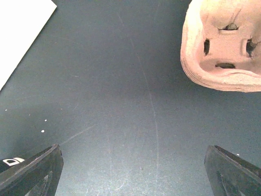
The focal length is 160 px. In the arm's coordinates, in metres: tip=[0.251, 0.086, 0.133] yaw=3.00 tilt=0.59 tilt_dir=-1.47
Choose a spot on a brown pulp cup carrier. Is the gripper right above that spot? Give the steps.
Brown pulp cup carrier: at (224, 45)
Going straight down, the gripper lands at: (147, 133)
Gap right in the picture ≈ 0.096 m
Gap up in the picture ≈ 0.108 m
Picture right, in the arm's axes = (cos(yaw), sin(yaw)) = (cos(3.00), sin(3.00)) = (-0.990, 0.141)
Picture up, in the arm's axes = (-sin(yaw), cos(yaw)) = (-0.141, -0.990)
Move = gap right × picture right + gap up × picture up = 0.096 × (-0.990, 0.141) + 0.108 × (-0.141, -0.990) = (-0.110, -0.093) m
Target = tip + move = (0.251, 0.086) + (-0.110, -0.093) = (0.141, -0.007) m
Length of the move = √((-0.110)² + (-0.093)²) = 0.144 m
Lined up (within 0.02 m)? 0.144 ≥ 0.02, so no
